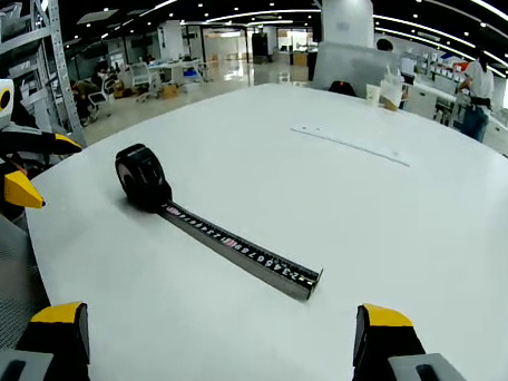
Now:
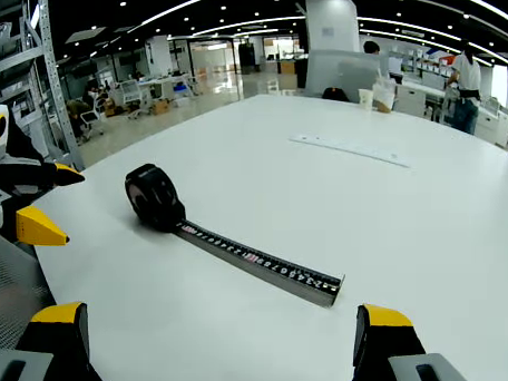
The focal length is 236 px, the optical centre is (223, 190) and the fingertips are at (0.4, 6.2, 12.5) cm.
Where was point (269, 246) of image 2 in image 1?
[250, 234]
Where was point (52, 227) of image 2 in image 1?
[33, 193]
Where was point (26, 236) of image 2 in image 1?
[11, 197]
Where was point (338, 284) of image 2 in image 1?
[315, 278]
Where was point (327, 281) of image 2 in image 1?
[304, 273]
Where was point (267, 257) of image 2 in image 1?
[246, 244]
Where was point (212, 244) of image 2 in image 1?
[193, 227]
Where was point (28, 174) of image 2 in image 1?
[28, 142]
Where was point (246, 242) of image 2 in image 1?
[229, 227]
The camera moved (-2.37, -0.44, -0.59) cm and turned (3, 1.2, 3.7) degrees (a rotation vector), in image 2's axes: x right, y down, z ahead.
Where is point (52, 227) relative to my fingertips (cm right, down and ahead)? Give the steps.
In image 1: (33, 193)
Lens distortion: too large to triangulate
Estimated depth ≈ 14.4 cm
Right of the camera ≈ -12.9 cm
Down from the camera ≈ 2.8 cm
Offset = (right, down, depth) - fingertips = (-12.9, 2.8, 14.4) - (0.4, 6.2, 12.5) = (-13.3, -3.4, 1.9) cm
Between the fingers? no
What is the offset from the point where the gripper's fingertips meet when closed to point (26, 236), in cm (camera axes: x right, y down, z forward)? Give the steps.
In image 1: (11, 197)
Lens distortion: too large to triangulate
Estimated depth ≈ 13.2 cm
Right of the camera ≈ -15.1 cm
Down from the camera ≈ 3.5 cm
Offset = (right, down, depth) - fingertips = (-15.1, 3.5, 13.2) - (0.4, 6.2, 12.5) = (-15.5, -2.7, 0.7) cm
Between the fingers? no
